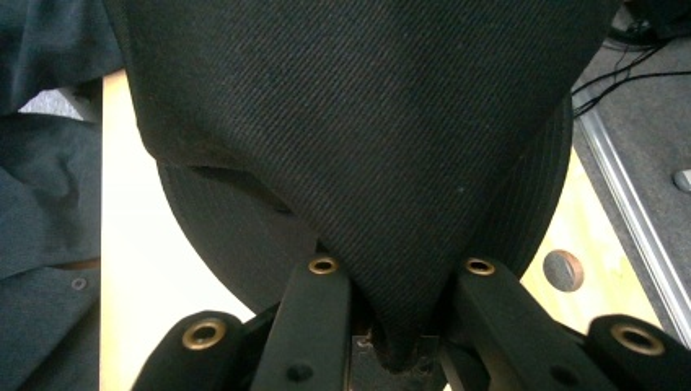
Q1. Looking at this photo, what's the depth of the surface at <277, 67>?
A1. 7.1 cm

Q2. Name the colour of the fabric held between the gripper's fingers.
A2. The fabric is black.

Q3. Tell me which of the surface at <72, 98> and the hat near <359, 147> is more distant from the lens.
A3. The surface at <72, 98>

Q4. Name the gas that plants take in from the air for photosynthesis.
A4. Plants take in carbon dioxide for photosynthesis.

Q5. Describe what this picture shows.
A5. A gripper with black fingers and brass-coloured eyelets pinches a black ribbed fabric item, which looks like a hat, above a light wooden surface with a grey floor and cables beside it.

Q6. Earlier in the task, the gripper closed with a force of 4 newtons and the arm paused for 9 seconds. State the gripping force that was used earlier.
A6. The gripping force was 4 newtons.

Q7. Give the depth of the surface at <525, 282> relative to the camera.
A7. 41.0 cm

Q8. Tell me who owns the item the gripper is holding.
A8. Can't tell from the photo.

